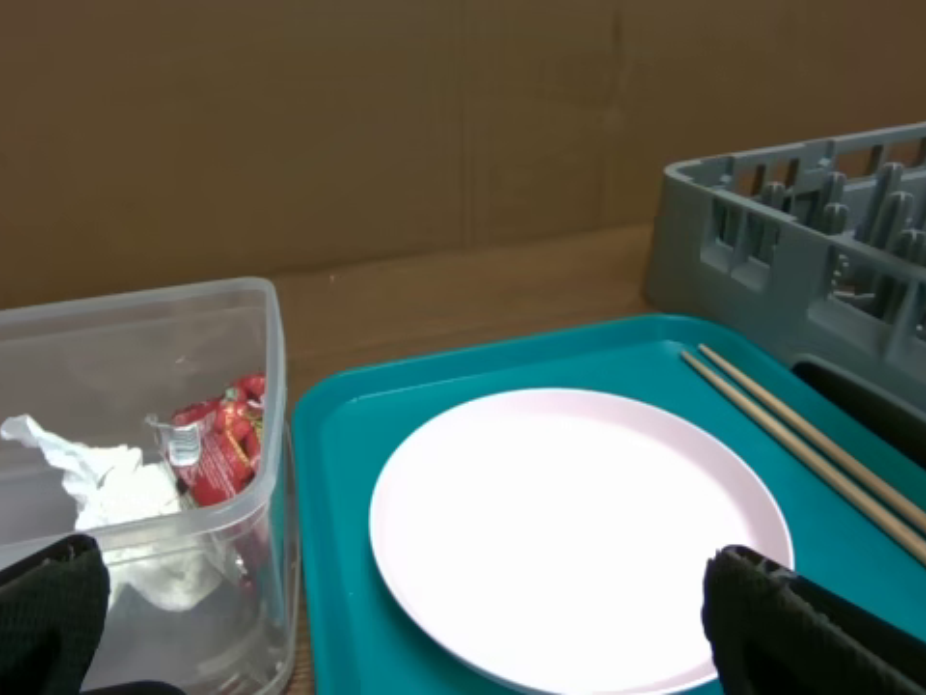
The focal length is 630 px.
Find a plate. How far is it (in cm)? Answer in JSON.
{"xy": [564, 500], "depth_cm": 31.4}
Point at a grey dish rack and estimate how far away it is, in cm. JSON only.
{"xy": [828, 248], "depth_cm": 34.6}
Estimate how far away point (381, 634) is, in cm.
26.5
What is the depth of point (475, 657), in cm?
23.9
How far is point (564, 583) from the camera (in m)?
0.27
